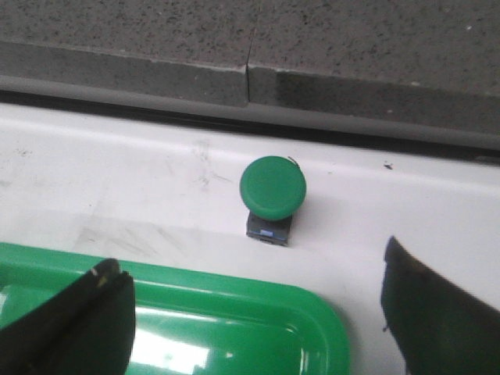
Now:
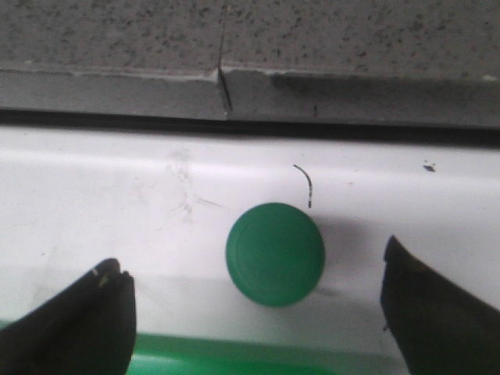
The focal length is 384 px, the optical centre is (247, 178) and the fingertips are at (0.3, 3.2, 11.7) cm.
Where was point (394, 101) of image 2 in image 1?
[357, 100]
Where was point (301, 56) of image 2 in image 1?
[299, 62]
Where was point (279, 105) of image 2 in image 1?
[282, 98]
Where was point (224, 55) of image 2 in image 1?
[251, 57]
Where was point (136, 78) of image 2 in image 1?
[192, 67]
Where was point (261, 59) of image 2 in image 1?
[274, 62]
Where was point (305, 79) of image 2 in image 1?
[301, 77]
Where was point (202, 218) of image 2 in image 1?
[216, 189]
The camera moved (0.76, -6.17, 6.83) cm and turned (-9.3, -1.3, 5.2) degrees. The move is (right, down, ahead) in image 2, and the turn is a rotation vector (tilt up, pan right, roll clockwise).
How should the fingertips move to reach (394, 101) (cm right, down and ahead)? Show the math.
In image 1: (357, 100)
Lens distortion: small
Without the rotation = (357, 100) rotated by (9.3, 1.3, -5.2) degrees = (361, 21)
Disparity in y = 21 - 101 = -80 px
Pixels from centre = 21 - 178 = -157 px
Depth = (focal length · move down - pixels from centre · move ahead) / disparity = (384 · (-6.17) - (-157) · 6.83) / (-80) = (-2369.28 - (-1072.31)) / (-80) = -1296.97 / (-80) = 16.2 cm
Right of the camera = (x - centre x) · depth / focal length = (394 - 247) · 16.2 / 384 = 6.2 cm
Down from the camera = (y - centre y) · depth / focal length = (101 - 178) · 16.2 / 384 = -3.2 cm
From the fingertips = (right, down, depth) - fingertips = (6.2, -3.2, 16.2) - (0.3, 3.2, 11.7) = (5.9, -6.4, 4.5) cm
Between the fingers? no
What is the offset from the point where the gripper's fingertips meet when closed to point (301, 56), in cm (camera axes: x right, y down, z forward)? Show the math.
In image 1: (299, 62)
Lens distortion: small
Without the rotation = (299, 62) rotated by (9.3, 1.3, -5.2) degrees = (297, -16)
Disparity in y = -16 - 56 = -72 px
Pixels from centre = -16 - 178 = -194 px
Depth = (focal length · move down - pixels from centre · move ahead) / disparity = (384 · (-6.17) - (-194) · 6.83) / (-72) = (-2369.28 - (-1325.02)) / (-72) = -1044.26 / (-72) = 14.5 cm
Right of the camera = (x - centre x) · depth / focal length = (301 - 247) · 14.5 / 384 = 2.0 cm
Down from the camera = (y - centre y) · depth / focal length = (56 - 178) · 14.5 / 384 = -4.6 cm
From the fingertips = (right, down, depth) - fingertips = (2.0, -4.6, 14.5) - (0.3, 3.2, 11.7) = (1.7, -7.8, 2.8) cm
Between the fingers? no
